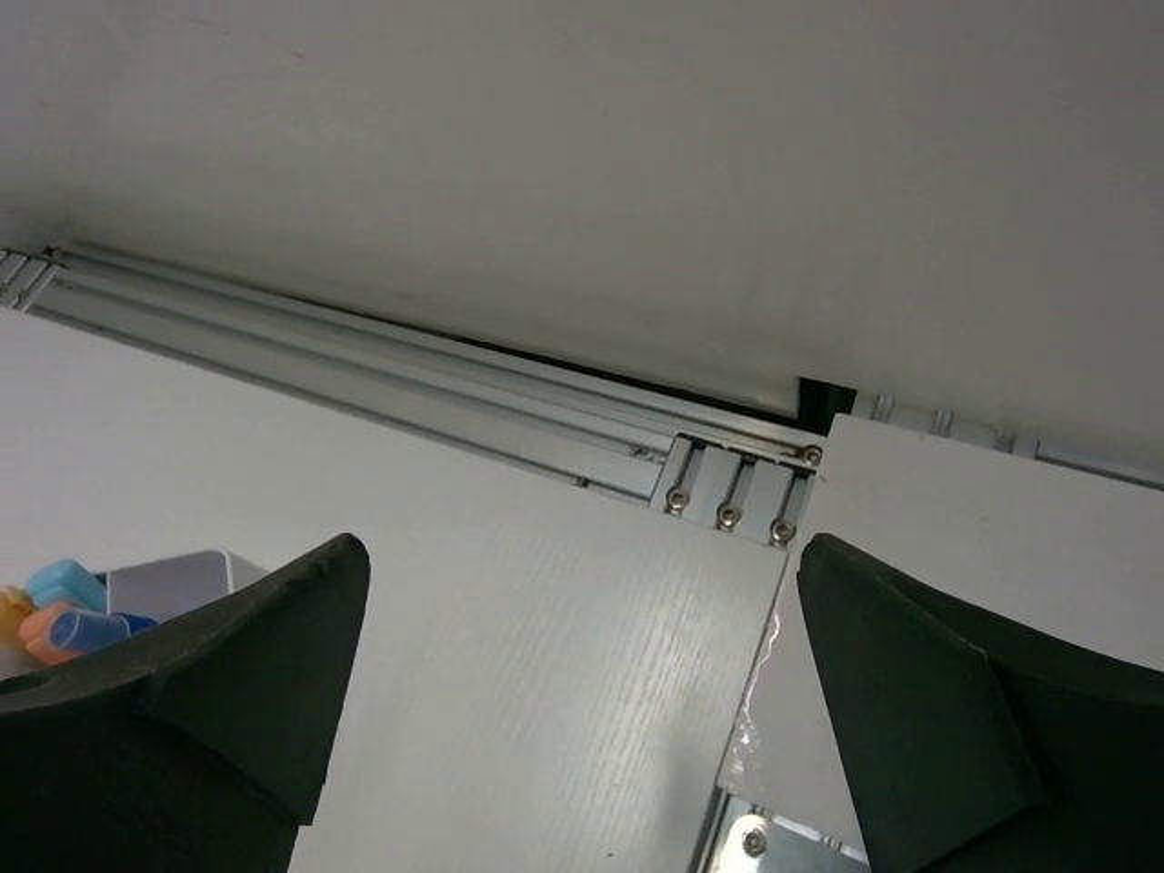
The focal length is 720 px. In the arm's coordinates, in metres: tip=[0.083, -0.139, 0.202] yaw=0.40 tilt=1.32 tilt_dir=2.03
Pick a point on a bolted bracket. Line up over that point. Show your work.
Bolted bracket: pixel (728, 491)
Where the gripper would land: (693, 694)
Error right in the image ~ 0.025 m
Error up in the image ~ 0.106 m
Image right, in the arm's axes = (cos(yaw), sin(yaw)) = (cos(0.40), sin(0.40)) = (0.921, 0.389)
Image up, in the arm's axes = (-sin(yaw), cos(yaw)) = (-0.389, 0.921)
Move = error right * image right + error up * image up = 0.025 * (0.921, 0.389) + 0.106 * (-0.389, 0.921) = (-0.018, 0.107) m
Goal = tip + move = (0.083, -0.139) + (-0.018, 0.107) = (0.065, -0.032) m
Distance to move = sqrt((-0.018)**2 + 0.107**2) = 0.109 m
Lined up to begin with (within 0.02 m)? 0.109 >= 0.02, so no
